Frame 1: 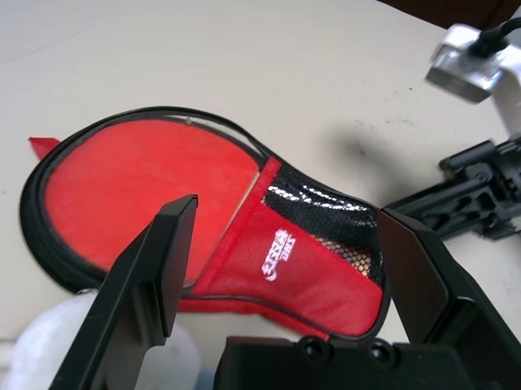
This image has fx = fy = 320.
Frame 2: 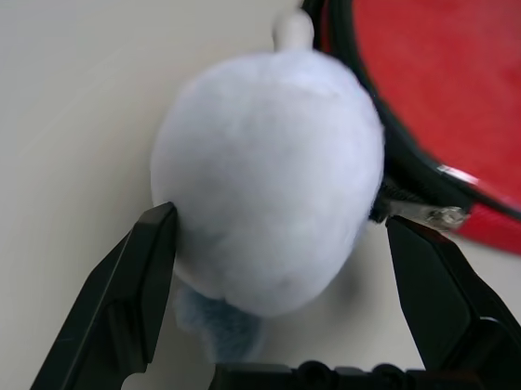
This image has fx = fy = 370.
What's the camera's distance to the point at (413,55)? The point at (413,55) is at a depth of 17.9 centimetres.
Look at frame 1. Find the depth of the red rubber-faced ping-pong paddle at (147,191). The camera is separated from the red rubber-faced ping-pong paddle at (147,191) by 25.8 centimetres.
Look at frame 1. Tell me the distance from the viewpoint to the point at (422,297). Seen from the camera, the point at (422,297) lies at a depth of 9.1 centimetres.
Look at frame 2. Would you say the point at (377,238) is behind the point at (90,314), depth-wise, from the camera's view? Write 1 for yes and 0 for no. 1
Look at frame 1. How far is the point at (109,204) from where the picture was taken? From where the picture was taken, the point at (109,204) is about 24.7 centimetres away.
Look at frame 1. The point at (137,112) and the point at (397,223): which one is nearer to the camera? When the point at (137,112) and the point at (397,223) are compared by distance to the camera, the closer is the point at (397,223).
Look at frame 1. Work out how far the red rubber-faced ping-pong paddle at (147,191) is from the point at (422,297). As the crow flies, the red rubber-faced ping-pong paddle at (147,191) to the point at (422,297) is 21.9 centimetres.
